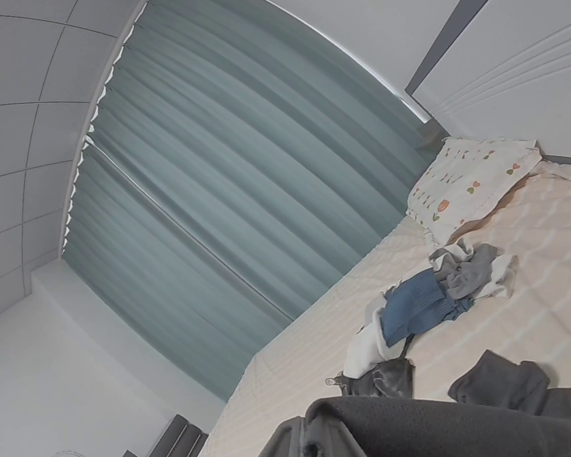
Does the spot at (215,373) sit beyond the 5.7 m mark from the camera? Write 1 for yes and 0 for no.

0

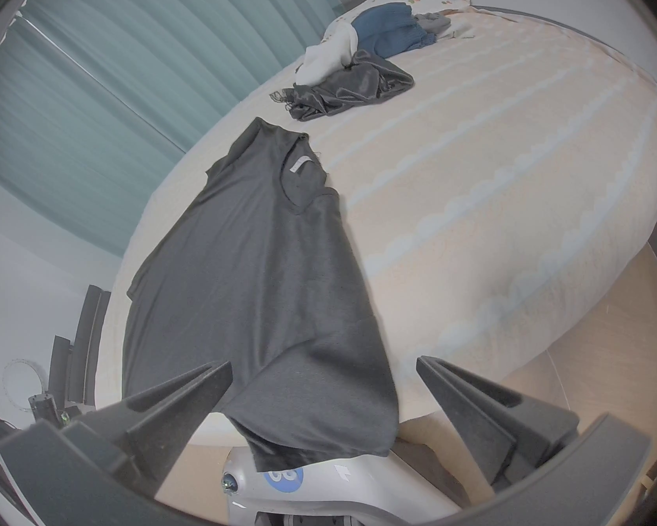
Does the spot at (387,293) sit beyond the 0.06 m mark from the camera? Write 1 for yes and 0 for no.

1

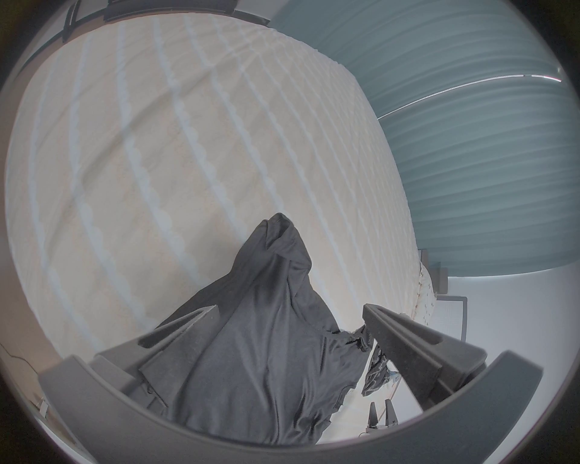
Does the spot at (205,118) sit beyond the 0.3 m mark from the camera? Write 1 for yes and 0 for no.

0

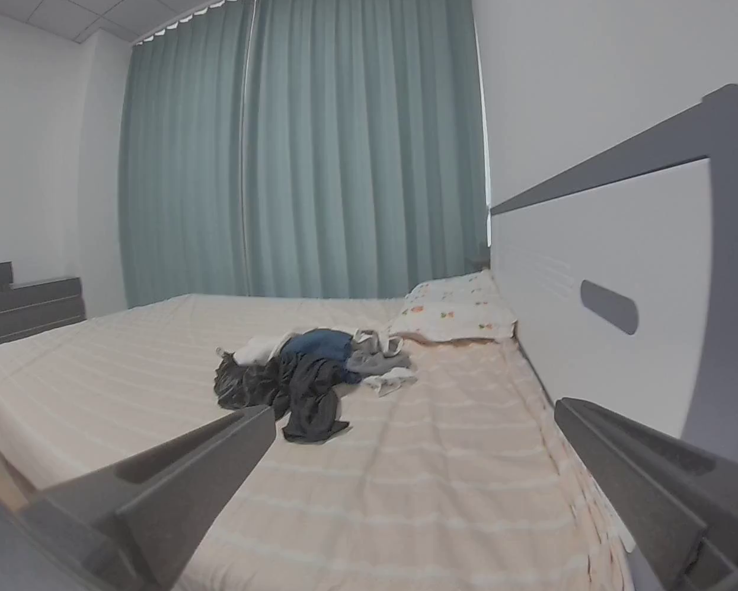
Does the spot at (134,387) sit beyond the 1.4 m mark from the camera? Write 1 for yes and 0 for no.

0

